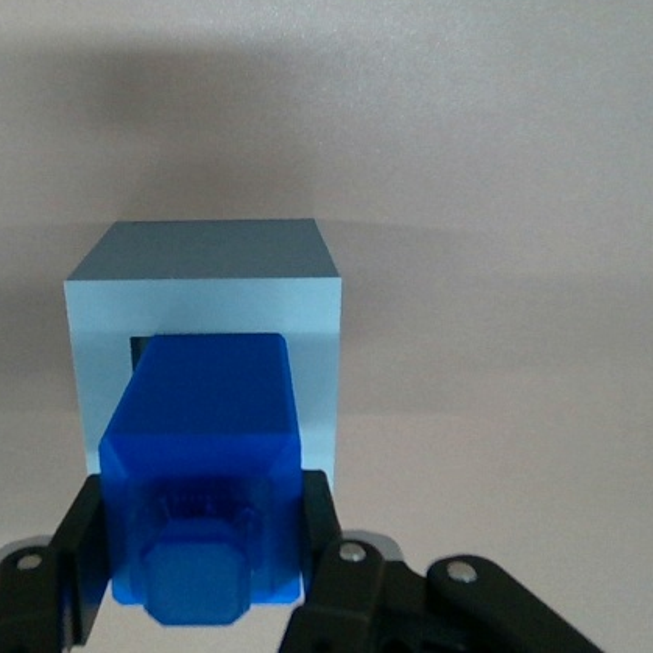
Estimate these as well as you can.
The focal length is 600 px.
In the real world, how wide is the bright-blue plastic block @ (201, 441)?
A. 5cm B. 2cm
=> A
